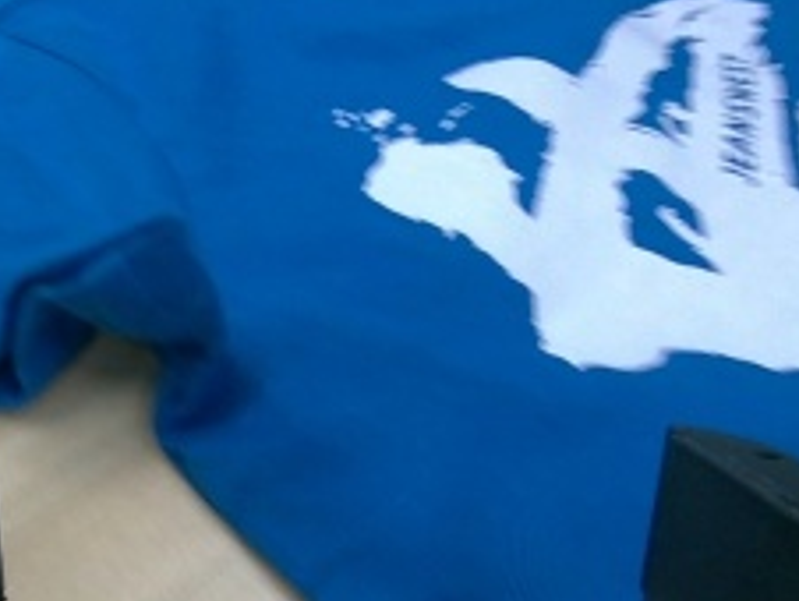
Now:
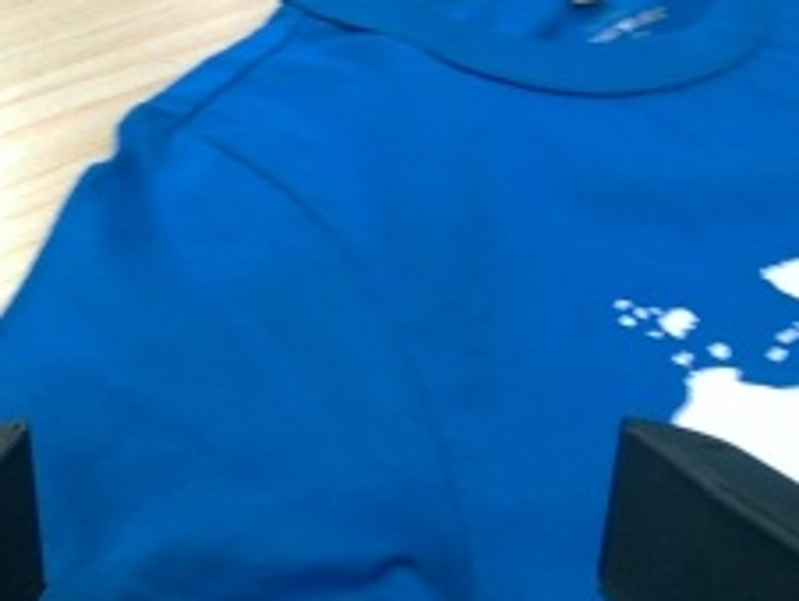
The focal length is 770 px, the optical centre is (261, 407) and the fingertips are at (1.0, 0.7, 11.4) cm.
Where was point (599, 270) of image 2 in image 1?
[317, 91]
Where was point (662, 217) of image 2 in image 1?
[369, 52]
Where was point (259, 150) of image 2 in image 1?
[49, 38]
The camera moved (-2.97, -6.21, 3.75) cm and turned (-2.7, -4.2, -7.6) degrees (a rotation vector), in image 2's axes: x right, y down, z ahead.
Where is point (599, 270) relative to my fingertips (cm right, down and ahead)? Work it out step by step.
Match in image 1: (317, 91)
Lens distortion: small
Corrected for the turn = (317, 91) rotated by (2.7, 4.2, 7.6) degrees = (421, 59)
Shift in y = 59 - 270 = -211 px
Pixels from centre = 59 - 407 = -348 px
Depth = (focal length * move down - pixels from centre * move ahead) / shift = (770 * (-6.21) - (-348) * 3.75) / (-211) = (-4781.7 - (-1305)) / (-211) = -3476.7 / (-211) = 16.5 cm
Right of the camera = (x - centre x) * depth / focal length = (599 - 261) * 16.5 / 770 = 7.2 cm
Down from the camera = (y - centre y) * depth / focal length = (270 - 407) * 16.5 / 770 = -2.9 cm
Offset = (right, down, depth) - fingertips = (7.2, -2.9, 16.5) - (1.0, 0.7, 11.4) = (6.2, -3.6, 5.1) cm
Between the fingers? no
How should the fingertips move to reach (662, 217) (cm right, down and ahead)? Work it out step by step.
Match in image 1: (369, 52)
Lens distortion: small
Corrected for the turn = (369, 52) rotated by (2.7, 4.2, 7.6) degrees = (481, 23)
Shift in y = 23 - 217 = -194 px
Pixels from centre = 23 - 407 = -384 px
Depth = (focal length * move down - pixels from centre * move ahead) / shift = (770 * (-6.21) - (-384) * 3.75) / (-194) = (-4781.7 - (-1440)) / (-194) = -3341.7 / (-194) = 17.2 cm
Right of the camera = (x - centre x) * depth / focal length = (662 - 261) * 17.2 / 770 = 9.0 cm
Down from the camera = (y - centre y) * depth / focal length = (217 - 407) * 17.2 / 770 = -4.2 cm
Offset = (right, down, depth) - fingertips = (9.0, -4.2, 17.2) - (1.0, 0.7, 11.4) = (8.0, -4.9, 5.8) cm
Between the fingers? no
